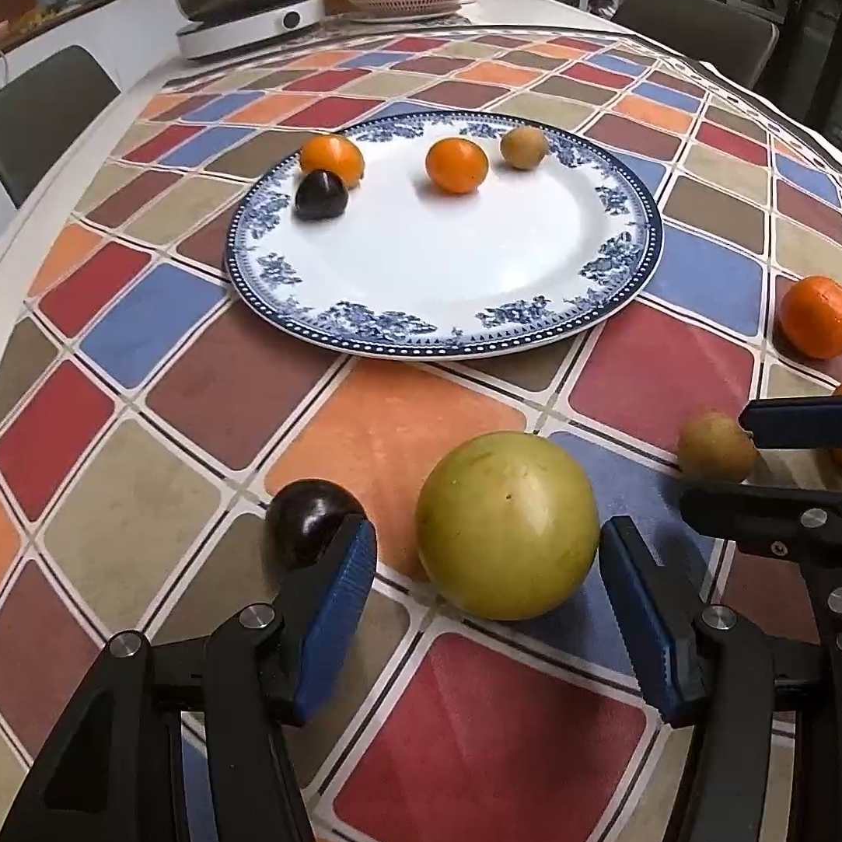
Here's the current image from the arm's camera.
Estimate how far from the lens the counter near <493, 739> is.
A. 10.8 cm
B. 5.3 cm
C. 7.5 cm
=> A
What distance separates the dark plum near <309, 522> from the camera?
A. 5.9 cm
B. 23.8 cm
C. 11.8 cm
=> C
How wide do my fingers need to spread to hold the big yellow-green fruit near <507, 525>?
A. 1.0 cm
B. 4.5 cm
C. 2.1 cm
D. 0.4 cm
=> B
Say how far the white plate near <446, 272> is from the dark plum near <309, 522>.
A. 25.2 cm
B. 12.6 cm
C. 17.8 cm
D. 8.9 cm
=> B
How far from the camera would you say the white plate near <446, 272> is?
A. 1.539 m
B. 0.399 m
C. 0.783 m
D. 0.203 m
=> D
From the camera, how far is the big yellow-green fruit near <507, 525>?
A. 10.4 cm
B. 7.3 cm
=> A
